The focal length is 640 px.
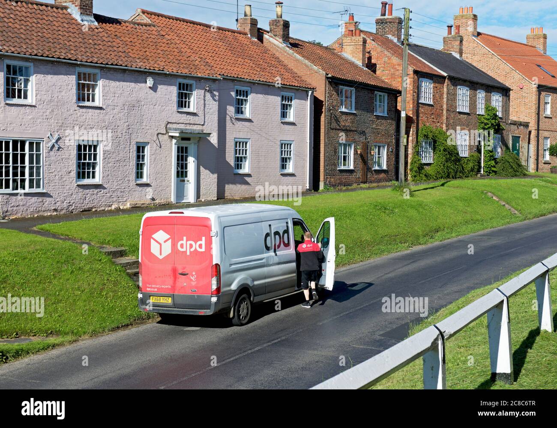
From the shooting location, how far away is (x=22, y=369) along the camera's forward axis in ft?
34.9

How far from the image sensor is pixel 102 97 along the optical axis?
26234 millimetres

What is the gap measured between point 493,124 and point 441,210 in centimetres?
2492

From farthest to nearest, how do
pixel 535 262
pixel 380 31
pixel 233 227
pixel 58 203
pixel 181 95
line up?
pixel 380 31 → pixel 181 95 → pixel 58 203 → pixel 535 262 → pixel 233 227

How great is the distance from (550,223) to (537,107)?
30.7 metres

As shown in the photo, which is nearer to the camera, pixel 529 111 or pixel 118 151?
pixel 118 151

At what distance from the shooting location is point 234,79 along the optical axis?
3188 cm

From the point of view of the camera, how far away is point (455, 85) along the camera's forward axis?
48.0 meters

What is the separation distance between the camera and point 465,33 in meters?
57.8

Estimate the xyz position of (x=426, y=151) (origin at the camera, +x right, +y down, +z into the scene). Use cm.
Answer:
(1048, -443, 4534)

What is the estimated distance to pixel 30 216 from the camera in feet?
79.2

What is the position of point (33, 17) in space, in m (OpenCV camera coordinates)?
(-9.84, -7.86, 25.61)

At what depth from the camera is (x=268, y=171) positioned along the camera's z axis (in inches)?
1350

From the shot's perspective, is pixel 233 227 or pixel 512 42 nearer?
pixel 233 227

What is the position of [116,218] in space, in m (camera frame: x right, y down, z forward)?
(-5.65, 0.16, 22.25)

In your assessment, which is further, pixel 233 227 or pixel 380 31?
pixel 380 31

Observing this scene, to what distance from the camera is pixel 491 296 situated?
610cm

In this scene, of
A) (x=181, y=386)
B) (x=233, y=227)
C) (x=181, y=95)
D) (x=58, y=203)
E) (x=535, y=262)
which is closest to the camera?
(x=181, y=386)

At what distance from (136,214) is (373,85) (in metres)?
22.0

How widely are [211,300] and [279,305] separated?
275 cm

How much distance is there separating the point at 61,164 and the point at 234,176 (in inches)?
379

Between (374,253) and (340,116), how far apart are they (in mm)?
17535

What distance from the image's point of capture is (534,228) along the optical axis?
92.9 feet
